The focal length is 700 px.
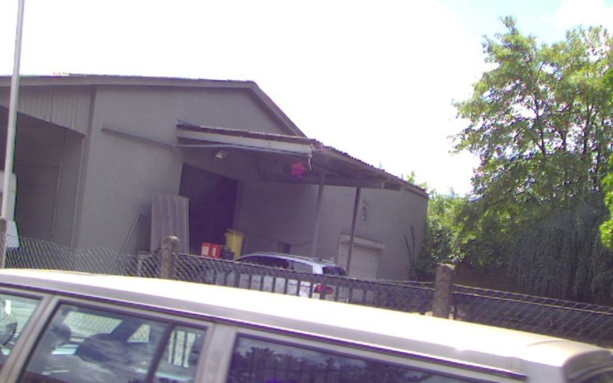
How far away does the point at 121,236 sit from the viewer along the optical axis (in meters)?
18.3

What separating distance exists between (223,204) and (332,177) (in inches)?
154

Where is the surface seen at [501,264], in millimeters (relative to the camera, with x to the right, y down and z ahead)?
(9198, 3367, 33434)

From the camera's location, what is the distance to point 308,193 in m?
26.5

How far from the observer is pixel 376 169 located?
2059cm

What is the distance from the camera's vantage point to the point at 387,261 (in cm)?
3317

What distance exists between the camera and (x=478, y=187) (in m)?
37.4

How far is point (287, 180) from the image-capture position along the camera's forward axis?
2320 centimetres

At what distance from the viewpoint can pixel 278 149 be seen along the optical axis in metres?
18.3

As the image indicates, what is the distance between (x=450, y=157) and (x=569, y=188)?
23.5 feet

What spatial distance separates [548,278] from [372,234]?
7624 millimetres

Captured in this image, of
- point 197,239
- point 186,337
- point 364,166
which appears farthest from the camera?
point 197,239

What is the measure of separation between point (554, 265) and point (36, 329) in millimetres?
28592

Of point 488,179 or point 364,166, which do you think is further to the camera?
point 488,179

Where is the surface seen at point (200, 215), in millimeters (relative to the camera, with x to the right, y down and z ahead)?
(-3253, 709, 21411)

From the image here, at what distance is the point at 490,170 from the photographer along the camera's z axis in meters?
37.2

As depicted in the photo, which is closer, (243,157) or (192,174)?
(192,174)

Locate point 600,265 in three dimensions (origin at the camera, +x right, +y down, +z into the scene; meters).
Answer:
(13.05, 3.24, 31.57)

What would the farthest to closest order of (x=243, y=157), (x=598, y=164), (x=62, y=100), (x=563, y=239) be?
(x=598, y=164), (x=563, y=239), (x=243, y=157), (x=62, y=100)

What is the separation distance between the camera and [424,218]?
121 ft

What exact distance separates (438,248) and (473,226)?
13.2 feet

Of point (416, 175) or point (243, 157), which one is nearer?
point (243, 157)

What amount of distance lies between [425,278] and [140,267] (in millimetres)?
21312
